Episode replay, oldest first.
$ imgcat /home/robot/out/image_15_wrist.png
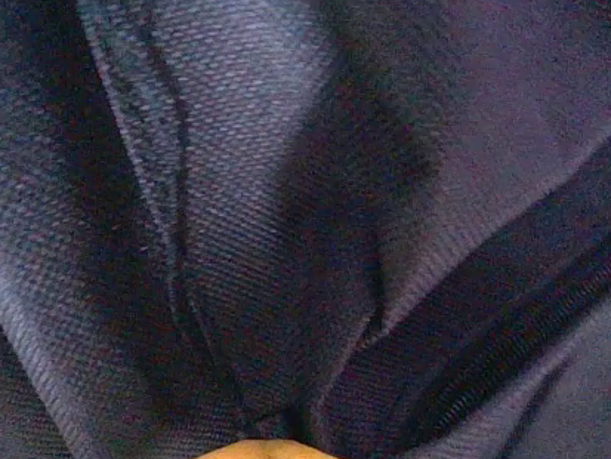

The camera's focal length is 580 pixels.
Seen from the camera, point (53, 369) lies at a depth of 0.09m.
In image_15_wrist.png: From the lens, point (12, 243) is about 0.09m away.
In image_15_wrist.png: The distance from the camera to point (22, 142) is 0.09m.
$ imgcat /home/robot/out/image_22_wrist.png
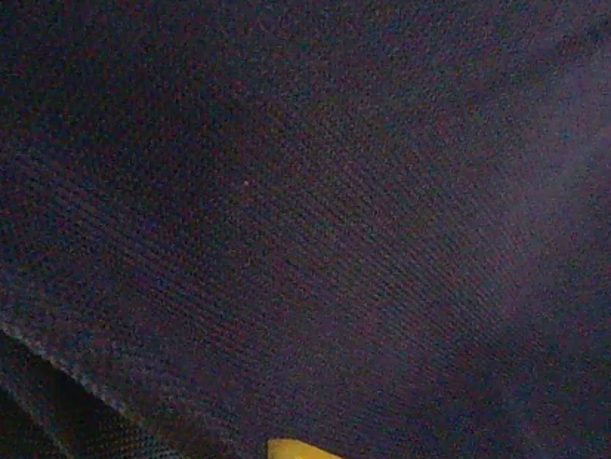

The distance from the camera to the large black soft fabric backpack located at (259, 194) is 0.12m.
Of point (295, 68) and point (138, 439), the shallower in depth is point (138, 439).
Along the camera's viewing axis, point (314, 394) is 0.13m out.
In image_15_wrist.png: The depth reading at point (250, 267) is 0.10m.
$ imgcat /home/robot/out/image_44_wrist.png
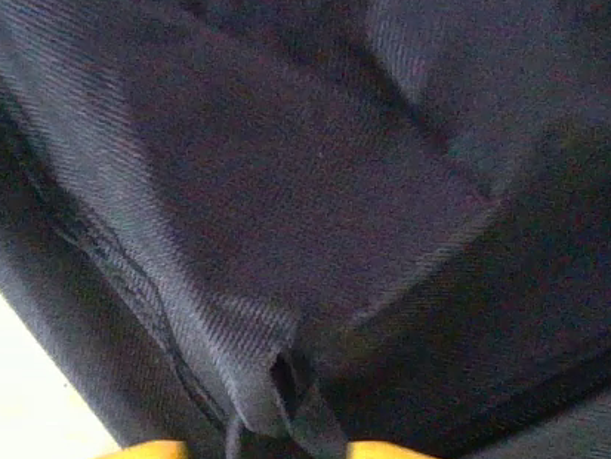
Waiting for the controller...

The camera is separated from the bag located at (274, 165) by 0.12m.
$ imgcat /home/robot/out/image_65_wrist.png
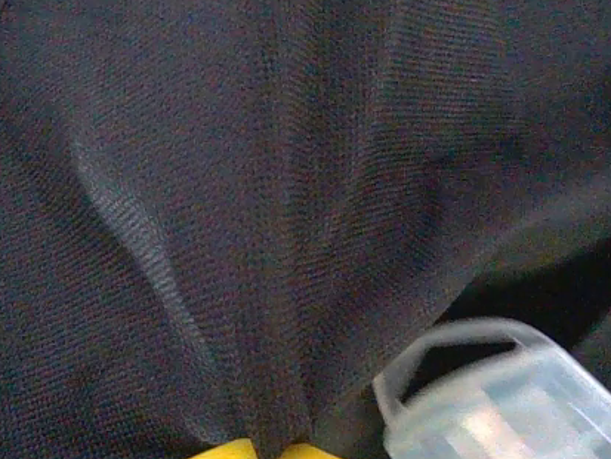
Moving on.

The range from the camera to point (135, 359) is 0.11m.
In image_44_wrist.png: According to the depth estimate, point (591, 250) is 0.14m from the camera.
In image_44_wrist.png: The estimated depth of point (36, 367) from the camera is 0.19m.
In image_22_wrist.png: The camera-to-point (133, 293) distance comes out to 0.09m.
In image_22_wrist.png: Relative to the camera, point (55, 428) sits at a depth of 0.09m.
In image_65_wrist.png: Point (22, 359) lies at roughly 0.11m from the camera.
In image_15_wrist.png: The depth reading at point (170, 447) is 0.10m.
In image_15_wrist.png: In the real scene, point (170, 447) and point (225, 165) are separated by 0.05m, point to point.
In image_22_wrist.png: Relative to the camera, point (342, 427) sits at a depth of 0.13m.
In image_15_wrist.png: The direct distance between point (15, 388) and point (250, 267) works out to 0.05m.
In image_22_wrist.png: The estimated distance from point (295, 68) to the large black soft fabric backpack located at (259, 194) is 0.03m.
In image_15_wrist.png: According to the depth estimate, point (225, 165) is 0.10m from the camera.
